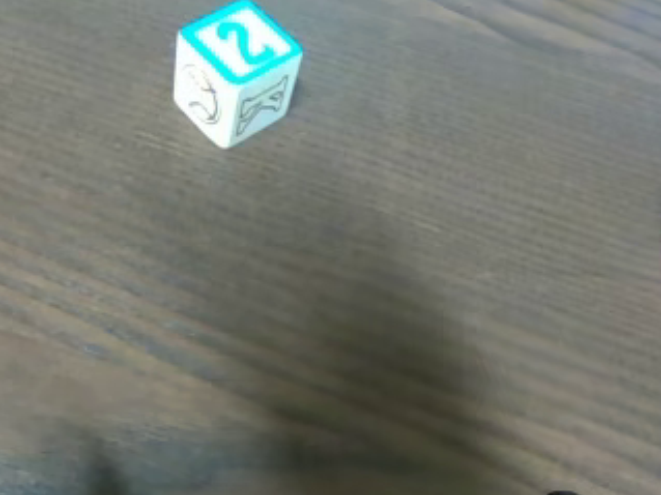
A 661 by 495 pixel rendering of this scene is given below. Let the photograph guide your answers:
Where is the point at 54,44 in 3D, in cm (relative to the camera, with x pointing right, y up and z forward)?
(-9.9, 7.3, 23.4)

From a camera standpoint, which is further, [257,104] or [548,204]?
[548,204]

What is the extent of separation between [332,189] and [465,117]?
64mm

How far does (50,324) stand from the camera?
181 mm

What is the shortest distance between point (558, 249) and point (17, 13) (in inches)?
8.20

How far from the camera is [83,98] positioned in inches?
8.82

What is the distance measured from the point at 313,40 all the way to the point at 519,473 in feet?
0.553

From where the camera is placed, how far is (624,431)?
21.0cm

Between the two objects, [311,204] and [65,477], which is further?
[311,204]

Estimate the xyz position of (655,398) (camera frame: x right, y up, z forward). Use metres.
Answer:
(0.096, -0.046, 0.218)

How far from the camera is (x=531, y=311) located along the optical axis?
22.3 cm

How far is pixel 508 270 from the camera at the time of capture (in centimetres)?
22.9

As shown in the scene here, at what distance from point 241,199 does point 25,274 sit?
2.82 inches

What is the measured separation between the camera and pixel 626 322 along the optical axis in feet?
0.756

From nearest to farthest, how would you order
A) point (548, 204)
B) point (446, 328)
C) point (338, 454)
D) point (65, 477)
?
point (65, 477)
point (338, 454)
point (446, 328)
point (548, 204)

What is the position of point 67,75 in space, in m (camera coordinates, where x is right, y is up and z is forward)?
(-0.092, 0.061, 0.228)

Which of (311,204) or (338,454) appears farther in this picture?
(311,204)

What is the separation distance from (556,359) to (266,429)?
0.306ft

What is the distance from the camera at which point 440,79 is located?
0.269 meters

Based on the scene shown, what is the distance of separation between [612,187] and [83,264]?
0.186 meters

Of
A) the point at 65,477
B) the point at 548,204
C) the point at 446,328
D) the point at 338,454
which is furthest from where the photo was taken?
the point at 548,204

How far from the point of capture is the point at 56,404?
0.557 feet

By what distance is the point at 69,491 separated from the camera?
0.160m
